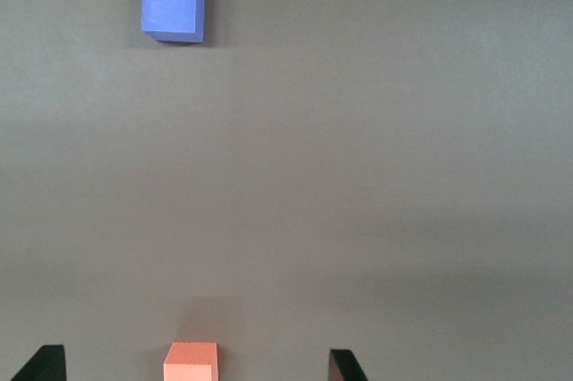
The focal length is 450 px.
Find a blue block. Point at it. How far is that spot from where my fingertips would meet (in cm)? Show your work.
Where the fingertips would meet: pixel (201, 357), depth ~ 16.4 cm
Blue block: pixel (172, 16), depth ~ 48.0 cm
Forward = object depth - fingertip depth = 48.0 - 16.4 = 31.6 cm
Right of the fingertips ~ -5.1 cm
Down from the fingertips ~ -25.2 cm
Straight-line distance = sqrt(forward**2 + right**2 + down**2) = sqrt(31.6**2 + (-5.1)**2 + (-25.2)**2) = 40.7 cm
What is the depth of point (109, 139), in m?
0.570
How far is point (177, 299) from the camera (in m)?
0.599
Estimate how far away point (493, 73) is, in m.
0.522
